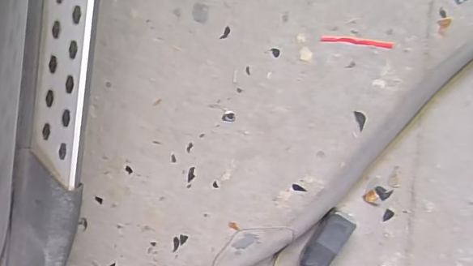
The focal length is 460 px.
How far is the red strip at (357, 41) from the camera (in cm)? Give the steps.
Edge pixels: (321, 37), (394, 45)
Physical size ≈ 15.3 cm
Size in pixels = sqrt((394 - 321)^2 + (45 - 37)^2) = 73 px
Distance from the camera = focal length * physical size / size in pixels = 460 * 15.3 / 73 = 96.4 cm
